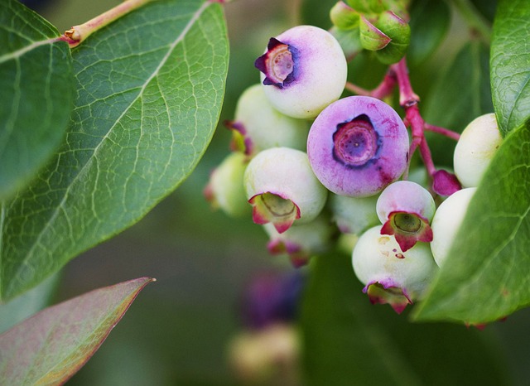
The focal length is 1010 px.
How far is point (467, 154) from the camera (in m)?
0.14
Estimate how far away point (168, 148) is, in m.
0.14
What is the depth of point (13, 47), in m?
0.14
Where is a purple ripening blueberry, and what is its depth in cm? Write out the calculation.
Location: (358, 147)
Edge pixels: (315, 173), (401, 119)
Size in pixels = √((401 − 315)² + (173 − 119)²) = 102 px
Actual size ≈ 1.4 cm
Depth = focal length × actual size ÷ size in pixels = 1010 × 1.4 ÷ 102 = 13.9 cm
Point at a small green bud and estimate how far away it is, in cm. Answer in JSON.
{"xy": [395, 36], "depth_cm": 14.6}
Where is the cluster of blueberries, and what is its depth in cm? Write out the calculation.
Location: (341, 170)
Edge pixels: (247, 90), (445, 257)
Size in pixels = √((445 − 247)² + (257 − 90)²) = 259 px
Actual size ≈ 3.6 cm
Depth = focal length × actual size ÷ size in pixels = 1010 × 3.6 ÷ 259 = 14.0 cm
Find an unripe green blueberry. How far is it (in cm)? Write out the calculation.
Location: (303, 71)
Edge pixels: (289, 115), (317, 27)
Size in pixels = √((317 − 289)² + (115 − 27)²) = 92 px
Actual size ≈ 1.3 cm
Depth = focal length × actual size ÷ size in pixels = 1010 × 1.3 ÷ 92 = 14.3 cm
